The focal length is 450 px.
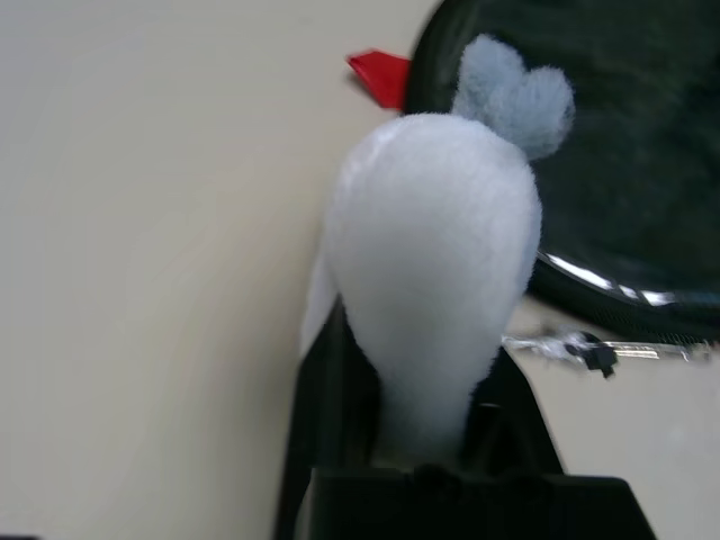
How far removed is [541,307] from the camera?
0.558ft

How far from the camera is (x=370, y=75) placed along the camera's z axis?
19.7cm

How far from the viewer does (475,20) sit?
20.0cm

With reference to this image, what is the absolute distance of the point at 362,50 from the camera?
0.659 ft

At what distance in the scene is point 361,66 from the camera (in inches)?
7.80

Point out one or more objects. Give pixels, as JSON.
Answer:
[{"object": "small pale grey egg-shaped pouch", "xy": [433, 249]}]
